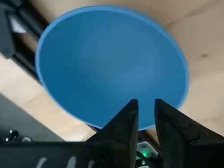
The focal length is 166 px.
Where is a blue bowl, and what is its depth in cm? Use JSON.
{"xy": [108, 66], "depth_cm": 21.7}
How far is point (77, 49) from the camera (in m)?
0.191
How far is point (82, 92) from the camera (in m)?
0.206
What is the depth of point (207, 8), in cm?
17.7
